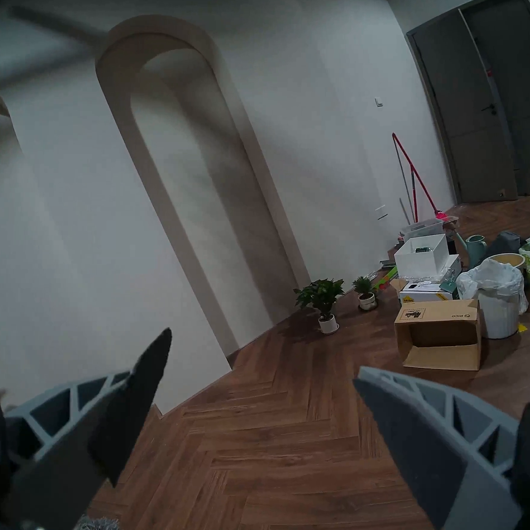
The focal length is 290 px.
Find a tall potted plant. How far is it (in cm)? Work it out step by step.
Pixel: (321, 293)
Edge pixels: (318, 280), (323, 332)
Size in pixels = √((323 − 318)² + (332 − 280)²) = 52 px
True size ≈ 34.9 cm
Distance = focal length × true size ÷ size in pixels = 290 × 34.9 ÷ 52 = 194.6 cm
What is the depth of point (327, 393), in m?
1.296
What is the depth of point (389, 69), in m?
2.740
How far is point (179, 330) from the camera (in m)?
1.662
